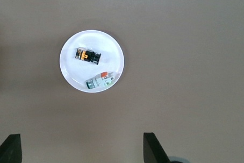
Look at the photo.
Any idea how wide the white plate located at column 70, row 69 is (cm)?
18.6 cm
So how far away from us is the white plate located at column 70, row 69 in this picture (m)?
0.617 m
